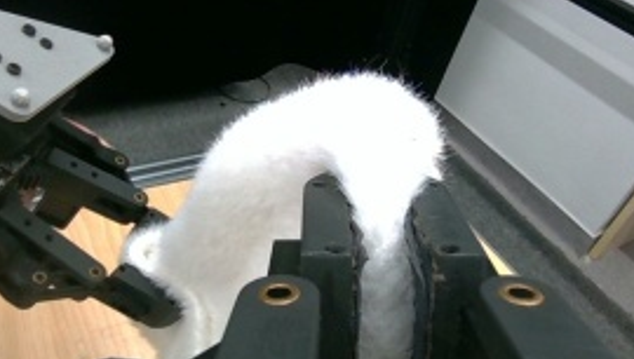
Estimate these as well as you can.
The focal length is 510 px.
Prompt: What's the spatial distance between pixel [473, 5] and pixel [426, 308] in feet? Format: JSON
Response: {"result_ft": 5.1}

Prompt: Check which of pixel [463, 55] and pixel [102, 8] is farther from the camera. Format: JSON
Response: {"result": "pixel [463, 55]"}

Prompt: Can you tell if pixel [116, 71] is closer to the camera than pixel [390, 285]? Format: JSON
Response: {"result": false}

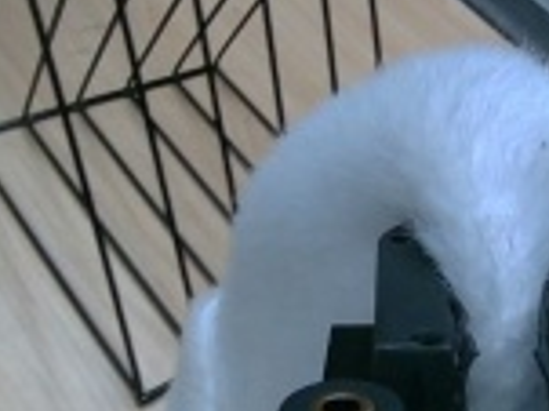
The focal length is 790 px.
Prompt: What's the spatial distance between pixel [481, 300] and pixel [401, 45] in feet? Format: JSON
Response: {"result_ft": 1.7}

Prompt: Check which of pixel [503, 238] and pixel [16, 310] is farther from the camera. Format: JSON
Response: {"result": "pixel [16, 310]"}

Prompt: Can you tell if pixel [143, 390] is closer to the camera than pixel [38, 209]? Format: JSON
Response: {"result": true}

